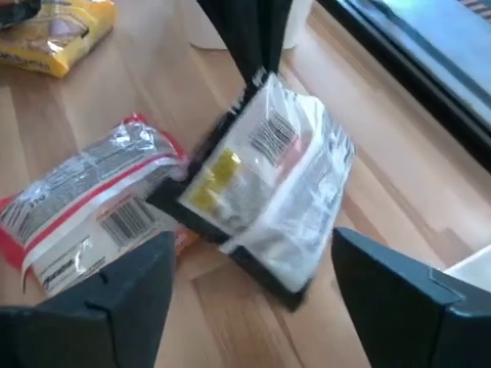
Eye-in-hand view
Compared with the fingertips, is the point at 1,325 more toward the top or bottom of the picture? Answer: The point at 1,325 is closer to the bottom edge than the fingertips.
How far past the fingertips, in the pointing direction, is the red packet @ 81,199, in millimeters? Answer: Something like 107 mm.
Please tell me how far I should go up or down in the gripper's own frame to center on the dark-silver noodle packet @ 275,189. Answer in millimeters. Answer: Go 22 mm down.
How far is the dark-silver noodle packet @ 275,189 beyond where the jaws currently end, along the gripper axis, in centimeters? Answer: 10.2 cm from the fingertips.
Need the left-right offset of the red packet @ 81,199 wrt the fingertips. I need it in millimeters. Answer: Roughly 107 mm to the left.
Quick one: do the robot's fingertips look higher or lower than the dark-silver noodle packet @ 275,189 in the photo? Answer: The robot's fingertips are lower in the photo.
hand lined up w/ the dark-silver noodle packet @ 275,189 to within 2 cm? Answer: nope
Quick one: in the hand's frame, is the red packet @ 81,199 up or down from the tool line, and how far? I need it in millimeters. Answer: Shift 31 mm down.
